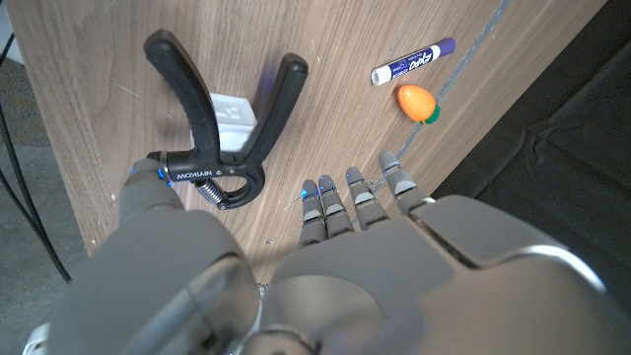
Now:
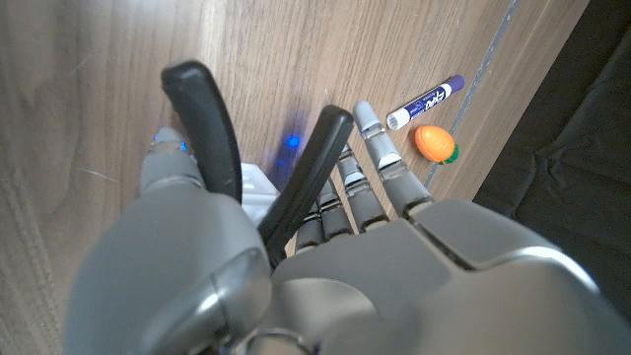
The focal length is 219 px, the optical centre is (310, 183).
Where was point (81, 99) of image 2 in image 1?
[114, 30]
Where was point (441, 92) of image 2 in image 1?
[428, 53]
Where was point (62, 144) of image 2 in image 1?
[102, 64]
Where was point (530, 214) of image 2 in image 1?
[504, 184]
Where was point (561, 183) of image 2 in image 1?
[539, 160]
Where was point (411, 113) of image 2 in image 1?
[393, 72]
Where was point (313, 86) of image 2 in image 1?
[300, 35]
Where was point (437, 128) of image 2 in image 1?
[419, 89]
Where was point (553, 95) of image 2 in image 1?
[565, 69]
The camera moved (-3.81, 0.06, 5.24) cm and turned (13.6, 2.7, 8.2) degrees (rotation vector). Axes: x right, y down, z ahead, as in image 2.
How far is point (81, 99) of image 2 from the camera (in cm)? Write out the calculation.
In image 1: (114, 30)
Lens distortion: small, but non-square pixels can throw off triangulation
Depth ≈ 12.0 cm
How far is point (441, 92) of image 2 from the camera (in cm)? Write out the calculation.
In image 1: (428, 53)
Lens distortion: small, but non-square pixels can throw off triangulation
Depth ≈ 26.2 cm
